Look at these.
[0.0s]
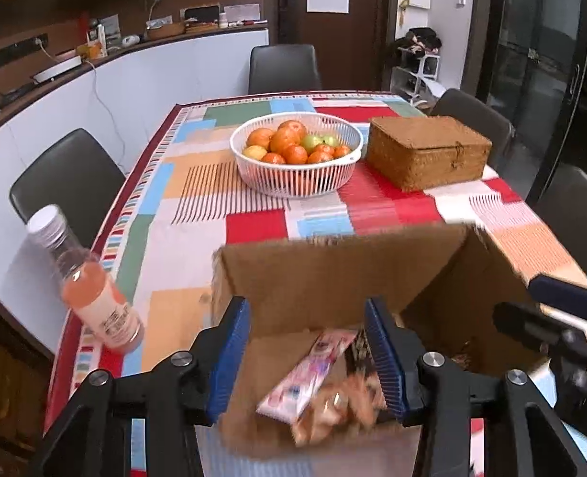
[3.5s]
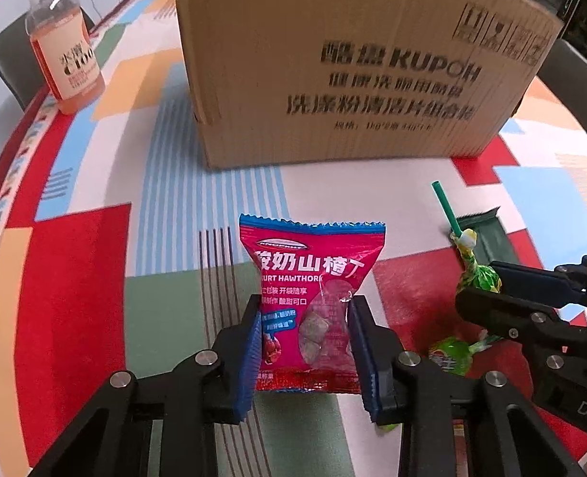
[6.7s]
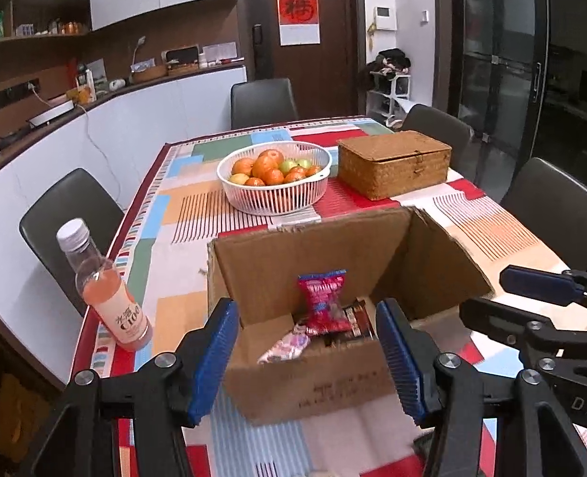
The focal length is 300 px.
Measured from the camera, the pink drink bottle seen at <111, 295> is 12 inches away.
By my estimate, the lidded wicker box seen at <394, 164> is 23 inches from the camera.
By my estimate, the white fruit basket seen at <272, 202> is 23 inches from the camera.
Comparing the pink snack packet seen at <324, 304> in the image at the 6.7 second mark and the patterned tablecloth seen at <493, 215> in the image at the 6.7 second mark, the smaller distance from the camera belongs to the pink snack packet.
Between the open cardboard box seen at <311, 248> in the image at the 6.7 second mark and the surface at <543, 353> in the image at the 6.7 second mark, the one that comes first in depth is the surface at <543, 353> in the image at the 6.7 second mark.
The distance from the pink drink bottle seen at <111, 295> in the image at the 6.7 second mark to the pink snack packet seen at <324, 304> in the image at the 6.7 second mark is 10 inches.
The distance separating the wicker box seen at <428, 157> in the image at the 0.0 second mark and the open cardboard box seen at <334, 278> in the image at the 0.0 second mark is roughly 14 inches.
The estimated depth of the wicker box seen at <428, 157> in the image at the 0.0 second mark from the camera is 19 inches.
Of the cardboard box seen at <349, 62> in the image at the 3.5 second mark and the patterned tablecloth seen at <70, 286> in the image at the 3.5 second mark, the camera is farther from the patterned tablecloth.
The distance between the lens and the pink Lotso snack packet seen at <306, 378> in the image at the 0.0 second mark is 10 inches.
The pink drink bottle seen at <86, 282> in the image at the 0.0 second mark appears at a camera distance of 9 inches.
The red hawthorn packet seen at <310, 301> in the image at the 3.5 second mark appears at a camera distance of 4 inches.
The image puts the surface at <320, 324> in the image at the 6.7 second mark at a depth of 13 inches.
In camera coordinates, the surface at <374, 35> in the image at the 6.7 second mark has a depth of 75 inches.
